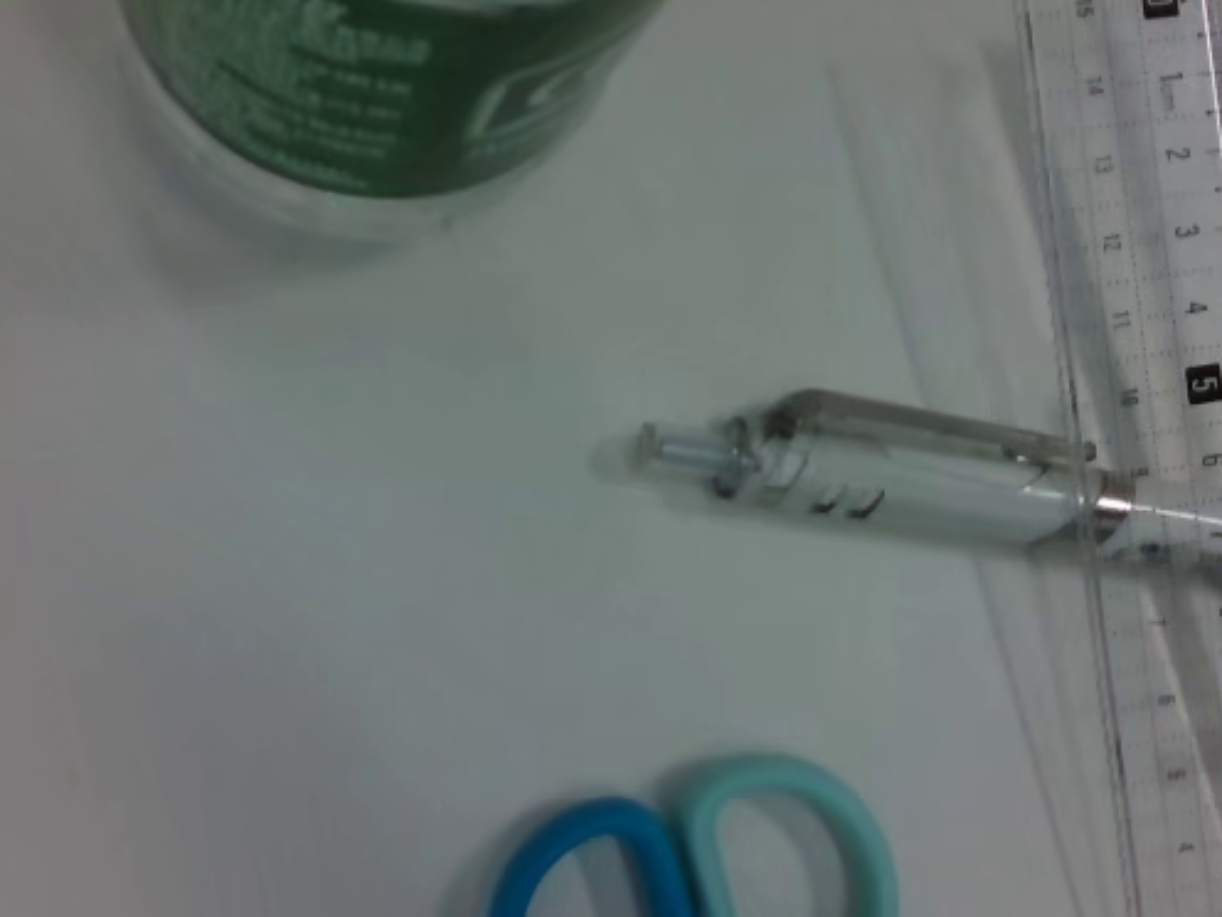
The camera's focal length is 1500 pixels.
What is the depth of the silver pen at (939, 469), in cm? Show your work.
Actual span ≈ 1.7 cm
Opposite edges: (927, 540), (949, 414)
Span in pixels = √((949 - 927)² + (540 - 414)²) = 128 px
Depth = focal length × actual span / span in pixels = 1500 × 1.7 / 128 = 19.9 cm
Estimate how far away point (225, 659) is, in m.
0.18
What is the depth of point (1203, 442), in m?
0.20
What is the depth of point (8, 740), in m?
0.18
